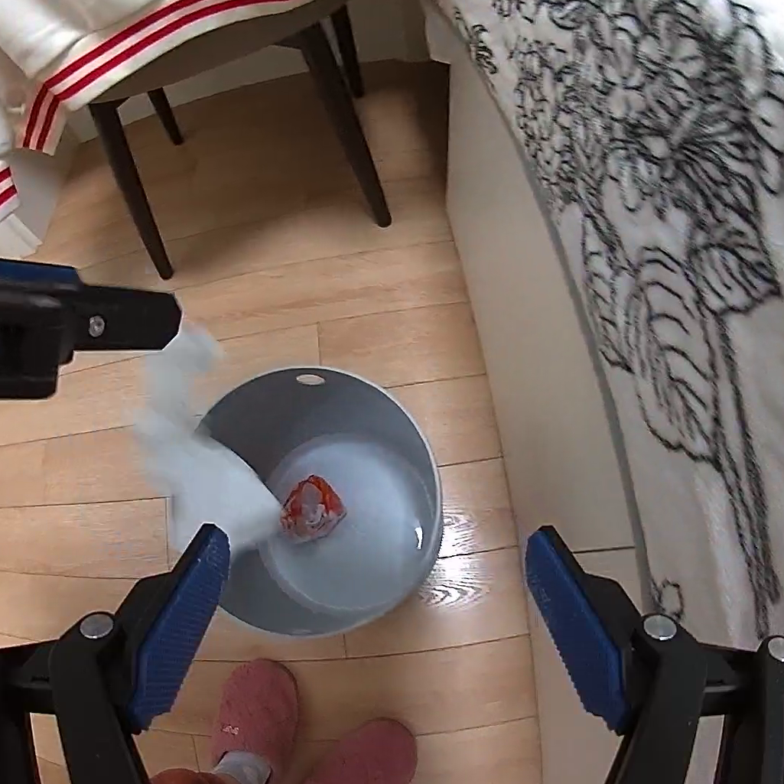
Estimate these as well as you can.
(1) The red crumpled wrapper — how wide is it in reality? Answer in a sentence.
Solution: I'd estimate 8.4 cm.
(2) Which one's nearer, the dark-legged chair or the white floral quilt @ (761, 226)? Answer in a sentence.
Solution: The white floral quilt sits closer.
(3) I'd like the distance from the camera to the red crumpled wrapper. Answer in a sentence.
Solution: Its depth is about 56.5 cm.
